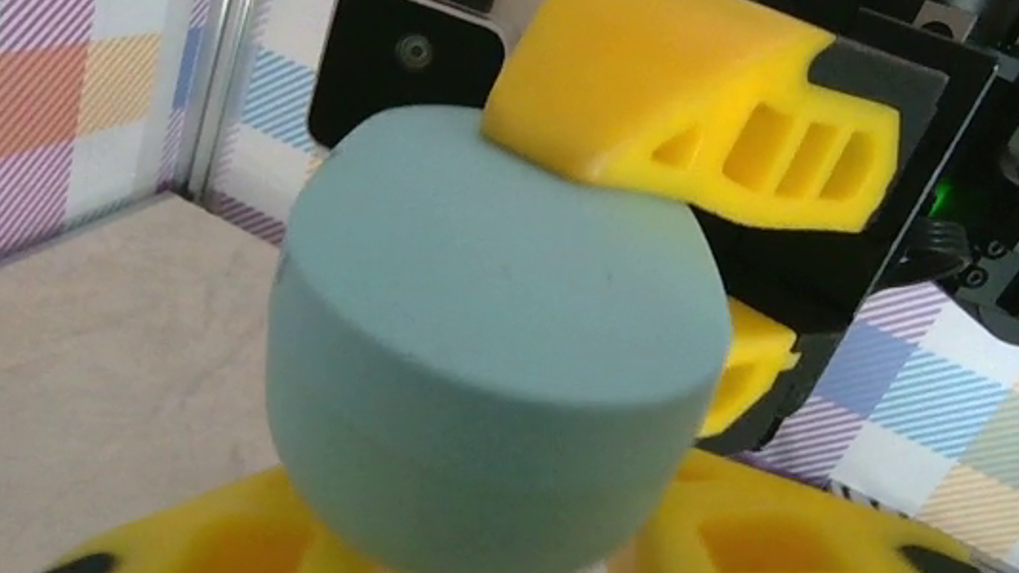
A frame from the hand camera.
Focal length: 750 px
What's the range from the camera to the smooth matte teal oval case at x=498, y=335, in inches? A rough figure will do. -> The depth is 2 in.
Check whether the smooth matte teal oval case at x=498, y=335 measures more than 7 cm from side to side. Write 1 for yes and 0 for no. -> 0
